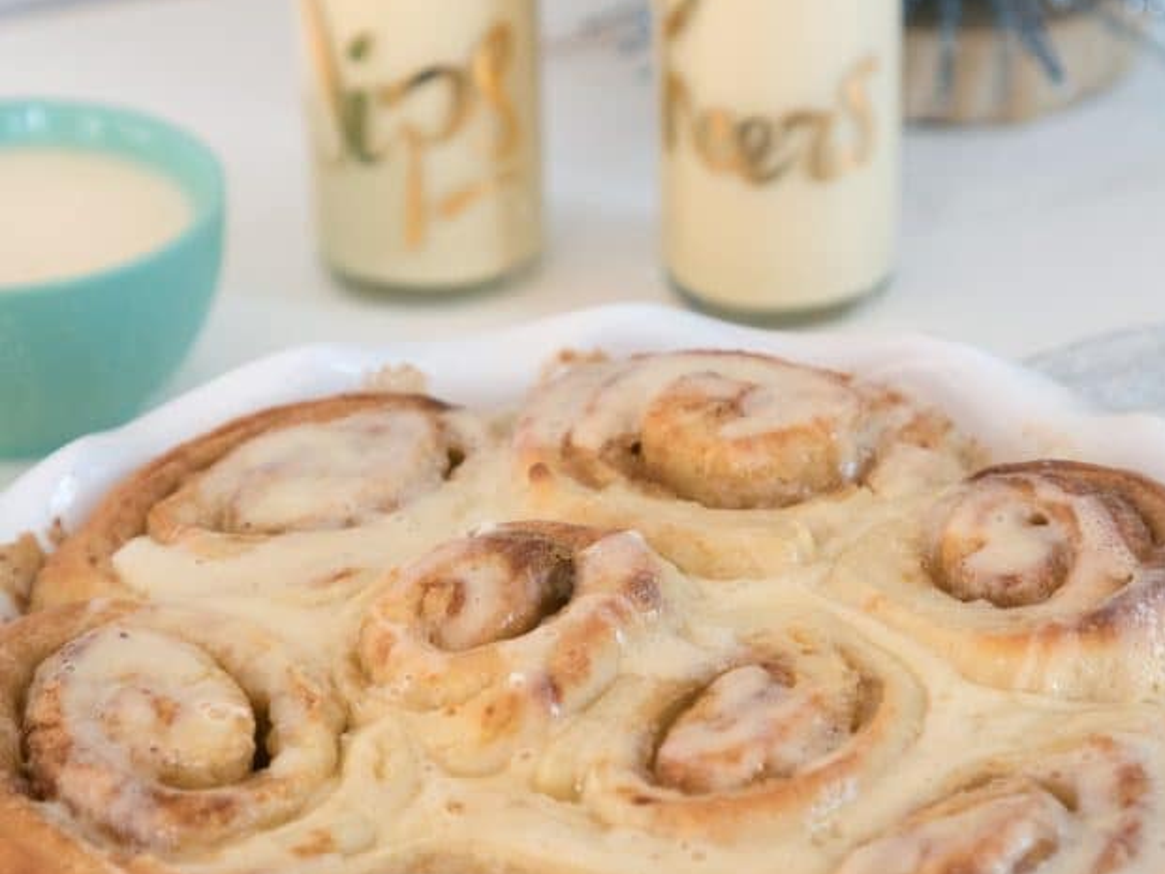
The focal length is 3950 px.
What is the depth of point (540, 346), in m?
0.826
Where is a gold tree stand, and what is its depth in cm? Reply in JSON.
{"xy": [1009, 68], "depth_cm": 102.5}
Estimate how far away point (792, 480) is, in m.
0.768
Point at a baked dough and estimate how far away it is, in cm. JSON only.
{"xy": [726, 453], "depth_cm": 76.4}
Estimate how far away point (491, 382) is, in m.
0.825
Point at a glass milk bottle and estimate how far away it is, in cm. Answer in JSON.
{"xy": [775, 10], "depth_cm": 89.1}
